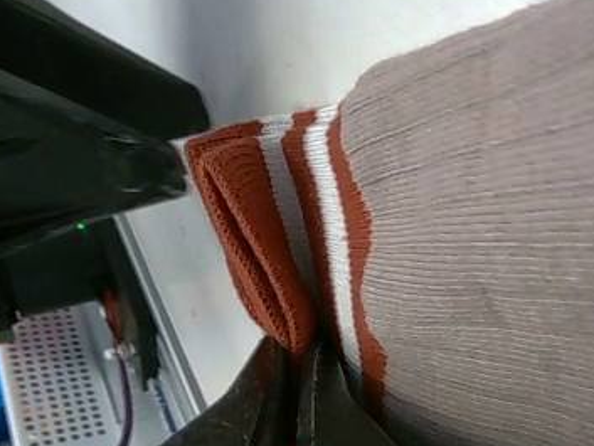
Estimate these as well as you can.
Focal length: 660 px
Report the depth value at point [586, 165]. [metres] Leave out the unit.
0.074
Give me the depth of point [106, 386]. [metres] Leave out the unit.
0.727
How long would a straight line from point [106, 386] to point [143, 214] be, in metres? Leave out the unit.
0.450
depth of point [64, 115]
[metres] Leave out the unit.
0.158
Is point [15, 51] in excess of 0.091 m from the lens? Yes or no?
Yes
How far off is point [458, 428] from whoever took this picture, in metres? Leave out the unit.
0.105
